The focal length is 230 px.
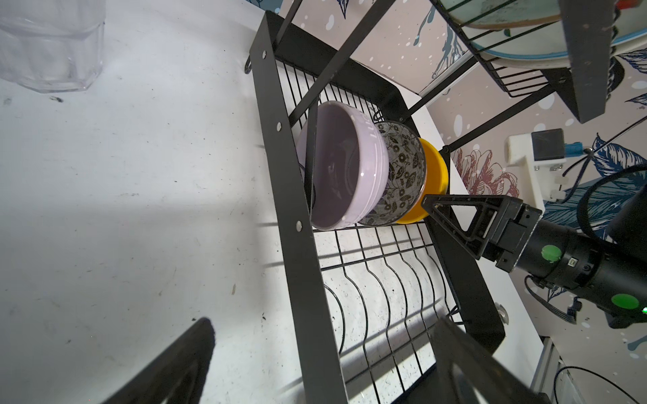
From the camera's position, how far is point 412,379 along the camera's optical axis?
0.26 m

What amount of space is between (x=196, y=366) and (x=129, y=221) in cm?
13.6

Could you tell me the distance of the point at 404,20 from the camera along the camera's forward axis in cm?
54.7

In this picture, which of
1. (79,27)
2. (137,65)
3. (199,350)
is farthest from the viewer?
(137,65)

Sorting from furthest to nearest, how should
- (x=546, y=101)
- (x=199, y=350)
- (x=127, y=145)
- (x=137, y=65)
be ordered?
(x=546, y=101)
(x=137, y=65)
(x=127, y=145)
(x=199, y=350)

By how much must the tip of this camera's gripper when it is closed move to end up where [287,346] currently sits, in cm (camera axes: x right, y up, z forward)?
(-2.9, -7.1, 10.5)

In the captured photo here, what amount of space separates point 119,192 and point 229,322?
12.6 centimetres

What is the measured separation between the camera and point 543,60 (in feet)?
0.59

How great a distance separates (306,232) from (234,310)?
86 mm

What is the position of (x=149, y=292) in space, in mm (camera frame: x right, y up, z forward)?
(-122, -63, 160)

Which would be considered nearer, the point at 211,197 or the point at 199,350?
the point at 199,350

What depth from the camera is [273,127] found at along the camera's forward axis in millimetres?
220

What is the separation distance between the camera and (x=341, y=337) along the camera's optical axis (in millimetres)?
229

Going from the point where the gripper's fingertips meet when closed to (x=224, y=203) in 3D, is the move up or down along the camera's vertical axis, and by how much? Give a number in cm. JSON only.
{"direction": "up", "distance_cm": 4.6}

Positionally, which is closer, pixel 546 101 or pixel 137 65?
pixel 137 65

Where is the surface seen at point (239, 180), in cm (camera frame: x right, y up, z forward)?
(-8.5, 1.6, 23.6)

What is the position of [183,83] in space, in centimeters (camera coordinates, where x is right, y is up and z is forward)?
(-14.9, 11.4, 24.4)

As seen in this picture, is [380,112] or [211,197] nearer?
[211,197]

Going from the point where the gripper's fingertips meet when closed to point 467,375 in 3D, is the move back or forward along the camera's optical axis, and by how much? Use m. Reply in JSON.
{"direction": "back", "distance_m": 0.022}

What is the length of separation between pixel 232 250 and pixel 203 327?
0.394 feet

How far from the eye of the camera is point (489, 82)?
2.168ft

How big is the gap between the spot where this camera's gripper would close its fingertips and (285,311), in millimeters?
129

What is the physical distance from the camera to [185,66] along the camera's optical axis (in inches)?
9.98

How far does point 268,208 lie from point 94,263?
0.441 ft

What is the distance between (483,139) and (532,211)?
0.56 m

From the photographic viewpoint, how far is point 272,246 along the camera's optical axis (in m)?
0.23

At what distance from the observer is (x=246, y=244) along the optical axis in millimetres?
213
